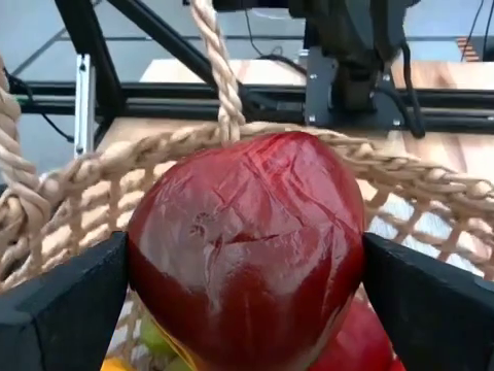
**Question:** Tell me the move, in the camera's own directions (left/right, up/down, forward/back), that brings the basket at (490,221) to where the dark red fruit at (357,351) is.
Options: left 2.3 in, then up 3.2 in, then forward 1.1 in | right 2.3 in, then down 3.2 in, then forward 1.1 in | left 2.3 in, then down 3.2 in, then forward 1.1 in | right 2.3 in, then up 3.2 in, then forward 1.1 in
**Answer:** left 2.3 in, then down 3.2 in, then forward 1.1 in

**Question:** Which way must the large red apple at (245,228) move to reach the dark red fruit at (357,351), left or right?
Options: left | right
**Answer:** right

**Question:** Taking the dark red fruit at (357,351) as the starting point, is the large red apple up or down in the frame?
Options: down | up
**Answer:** up

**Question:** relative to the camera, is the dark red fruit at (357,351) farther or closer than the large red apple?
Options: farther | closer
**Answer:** farther

